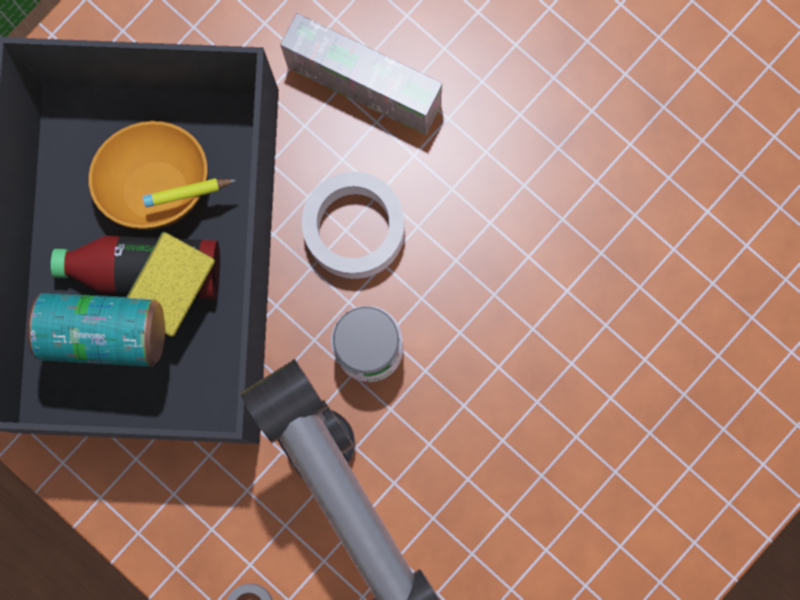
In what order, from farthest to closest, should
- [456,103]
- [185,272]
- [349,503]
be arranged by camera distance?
[456,103]
[185,272]
[349,503]

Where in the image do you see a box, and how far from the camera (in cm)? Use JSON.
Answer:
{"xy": [361, 73], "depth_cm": 166.1}

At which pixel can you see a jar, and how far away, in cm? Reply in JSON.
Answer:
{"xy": [367, 343], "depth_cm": 162.0}

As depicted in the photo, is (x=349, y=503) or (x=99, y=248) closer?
(x=349, y=503)

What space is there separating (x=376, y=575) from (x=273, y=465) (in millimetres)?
266

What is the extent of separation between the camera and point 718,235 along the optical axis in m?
1.728

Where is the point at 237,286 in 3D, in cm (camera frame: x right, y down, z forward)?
(-17.2, -1.4, 172.7)

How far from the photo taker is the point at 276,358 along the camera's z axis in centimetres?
172.0

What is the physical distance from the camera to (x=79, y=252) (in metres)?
1.687

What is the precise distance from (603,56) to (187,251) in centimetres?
49.5

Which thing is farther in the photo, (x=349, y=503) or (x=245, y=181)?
(x=245, y=181)

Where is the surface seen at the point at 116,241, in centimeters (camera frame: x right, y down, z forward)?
(-29.2, -6.0, 168.2)

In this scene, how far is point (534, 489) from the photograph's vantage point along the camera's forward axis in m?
1.700

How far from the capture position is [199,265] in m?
1.643

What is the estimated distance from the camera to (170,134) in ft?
5.661

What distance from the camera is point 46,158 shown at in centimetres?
174.7

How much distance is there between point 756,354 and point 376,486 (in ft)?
1.384

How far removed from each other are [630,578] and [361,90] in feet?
1.891

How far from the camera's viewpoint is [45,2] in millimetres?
2686
